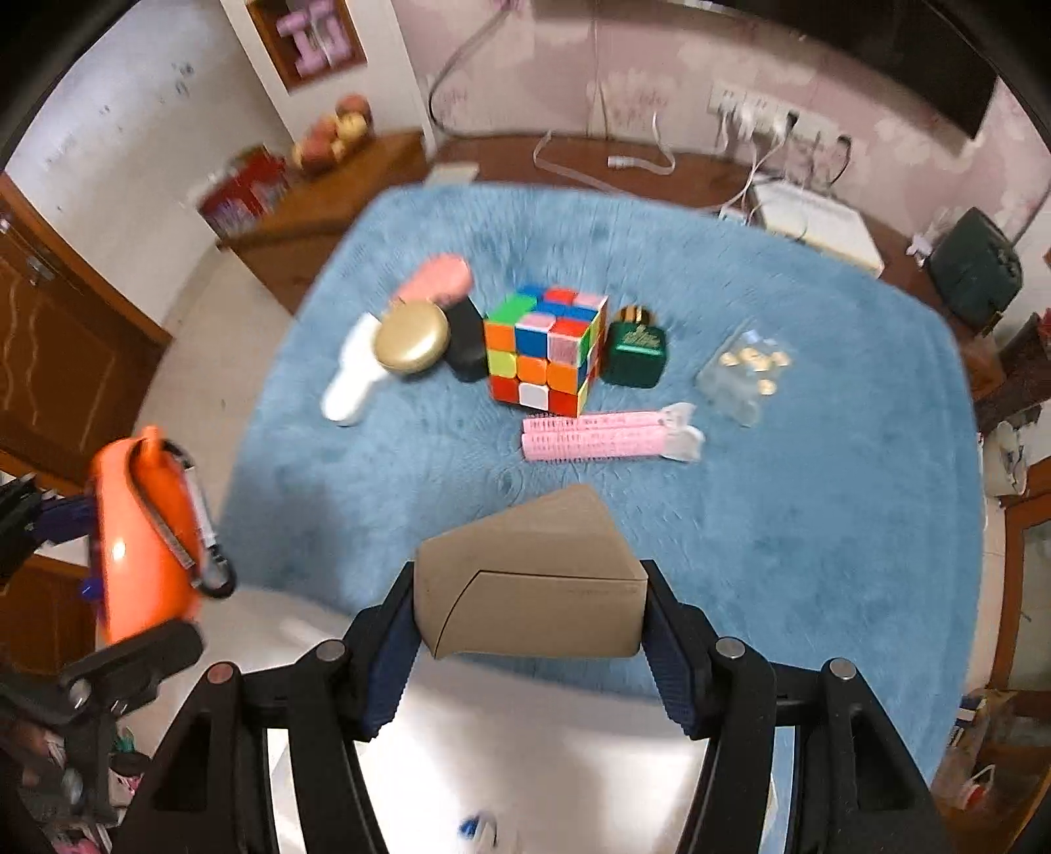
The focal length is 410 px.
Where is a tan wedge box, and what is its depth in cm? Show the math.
Pixel: (533, 585)
Edge pixels: (414, 571), (645, 571)
Span in the image = 645 − 414 = 231 px
Actual span ≈ 5.8 cm
Distance from the camera = focal length × actual span ÷ span in the image = 410 × 5.8 ÷ 231 = 10.3 cm
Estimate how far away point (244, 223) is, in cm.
66.2
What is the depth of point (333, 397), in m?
0.259
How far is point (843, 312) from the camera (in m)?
0.257
